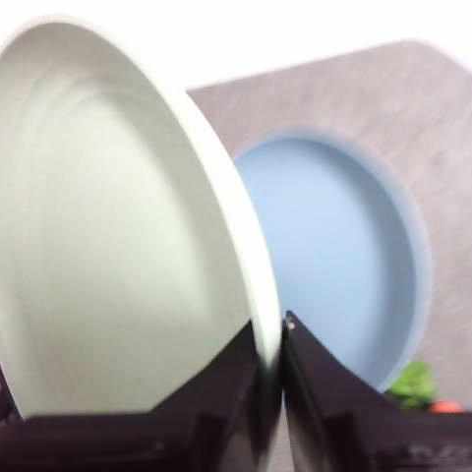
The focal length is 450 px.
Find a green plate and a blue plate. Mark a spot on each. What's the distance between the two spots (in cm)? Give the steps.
Green plate: at (109, 226), depth ≈ 17.6 cm
Blue plate: at (345, 265), depth ≈ 31.2 cm
Difference across the image ≈ 11.7 cm
Depth difference = 31.2 - 17.6 = 13.6 cm
Total distance = √(difference across the image² + depth difference²) = √(11.7² + 13.6²) = 17.9 cm
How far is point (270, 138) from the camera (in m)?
0.323
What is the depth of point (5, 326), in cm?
21.6
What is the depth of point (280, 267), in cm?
34.6
